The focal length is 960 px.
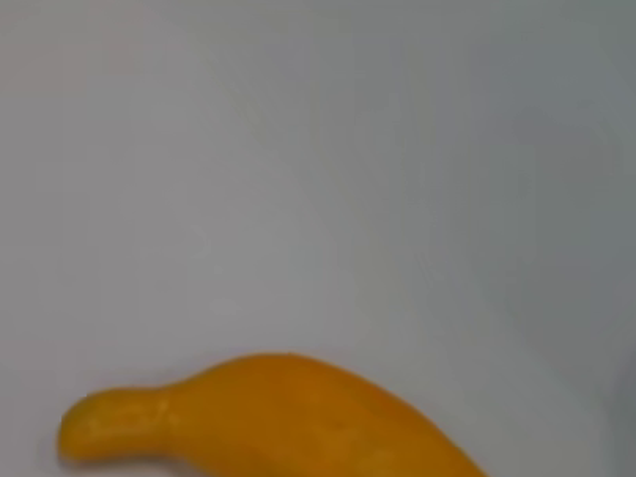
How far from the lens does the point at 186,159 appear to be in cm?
28.2

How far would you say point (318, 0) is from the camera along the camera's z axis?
0.343 metres

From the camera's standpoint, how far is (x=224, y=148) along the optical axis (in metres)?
0.287

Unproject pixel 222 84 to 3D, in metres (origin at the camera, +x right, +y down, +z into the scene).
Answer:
(-0.031, -0.050, 0.306)

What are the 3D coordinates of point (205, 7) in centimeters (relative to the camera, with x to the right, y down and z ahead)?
(-3.9, -8.0, 33.1)

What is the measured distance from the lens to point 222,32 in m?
0.324

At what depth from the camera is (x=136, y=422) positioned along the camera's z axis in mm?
212

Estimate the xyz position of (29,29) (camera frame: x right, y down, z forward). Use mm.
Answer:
(-94, -68, 309)

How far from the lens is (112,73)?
0.991ft

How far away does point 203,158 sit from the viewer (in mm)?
283

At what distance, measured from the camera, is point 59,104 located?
0.948 feet

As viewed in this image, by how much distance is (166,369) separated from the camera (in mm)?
235
